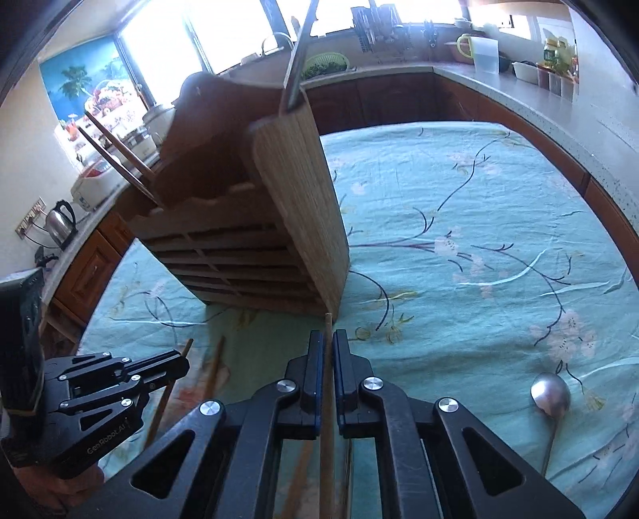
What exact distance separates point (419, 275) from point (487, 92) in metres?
0.555

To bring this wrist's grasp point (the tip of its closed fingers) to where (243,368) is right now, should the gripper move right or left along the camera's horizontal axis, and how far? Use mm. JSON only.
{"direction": "left", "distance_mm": 60}

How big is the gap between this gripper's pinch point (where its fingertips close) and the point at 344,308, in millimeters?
47

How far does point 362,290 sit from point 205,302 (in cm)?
14.5

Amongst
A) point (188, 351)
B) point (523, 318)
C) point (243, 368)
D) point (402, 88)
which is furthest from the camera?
point (402, 88)

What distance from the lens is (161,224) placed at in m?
0.125

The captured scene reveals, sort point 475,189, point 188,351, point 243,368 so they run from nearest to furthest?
point 243,368, point 188,351, point 475,189

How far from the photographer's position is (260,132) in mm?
77

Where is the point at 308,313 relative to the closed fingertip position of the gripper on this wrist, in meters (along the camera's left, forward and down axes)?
(0.012, 0.041, -0.008)

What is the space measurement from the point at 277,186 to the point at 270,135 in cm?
2.1

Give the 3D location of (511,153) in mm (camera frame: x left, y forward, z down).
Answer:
(-259, 236, -165)

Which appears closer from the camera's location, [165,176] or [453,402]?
[453,402]

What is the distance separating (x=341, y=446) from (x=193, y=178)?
0.573ft

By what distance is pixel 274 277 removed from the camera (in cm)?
14.0

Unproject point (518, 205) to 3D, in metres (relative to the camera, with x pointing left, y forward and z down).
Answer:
(-0.193, 0.181, -0.068)

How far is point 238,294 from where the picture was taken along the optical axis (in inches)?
6.78

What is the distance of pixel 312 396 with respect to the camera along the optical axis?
0.246 ft

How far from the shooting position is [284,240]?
110 millimetres

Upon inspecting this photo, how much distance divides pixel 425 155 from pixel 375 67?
91.9cm

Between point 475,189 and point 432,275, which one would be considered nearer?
point 432,275

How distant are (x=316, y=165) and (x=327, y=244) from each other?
0.047 meters

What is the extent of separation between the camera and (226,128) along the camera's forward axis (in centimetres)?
12.0

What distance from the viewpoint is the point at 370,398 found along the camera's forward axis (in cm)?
7.4

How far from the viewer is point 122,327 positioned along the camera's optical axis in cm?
23.4

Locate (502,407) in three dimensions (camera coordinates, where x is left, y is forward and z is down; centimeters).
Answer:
(-10.3, 9.7, 7.7)

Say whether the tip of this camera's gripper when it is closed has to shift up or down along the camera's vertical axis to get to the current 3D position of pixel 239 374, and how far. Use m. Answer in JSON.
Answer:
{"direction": "down", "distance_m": 0.037}
